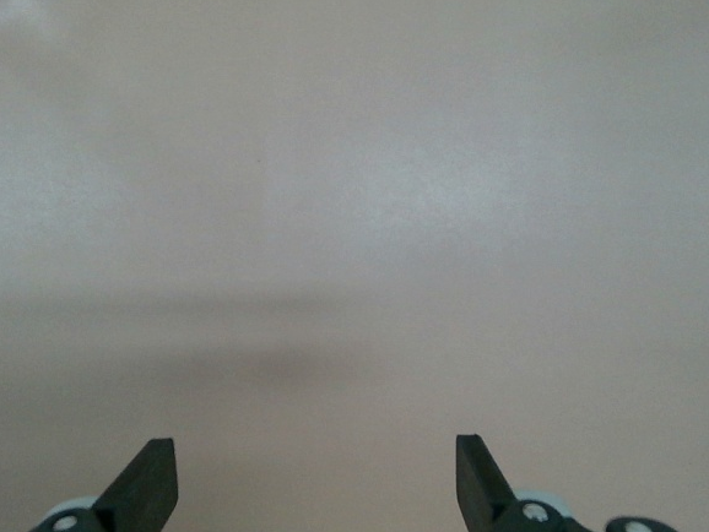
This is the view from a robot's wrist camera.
> In this picture, how far from the camera is pixel (x=177, y=210)?
roughly 24.4 inches
> Please determine how far apart pixel (x=628, y=421) and pixel (x=221, y=68) are.
roughly 27.8 inches
> Tell me the distance between pixel (x=369, y=488) and pixel (x=497, y=65).
roughly 22.8 inches
> Let me know whether pixel (x=179, y=41) is farther from the camera than 10 inches. (yes/no)
yes
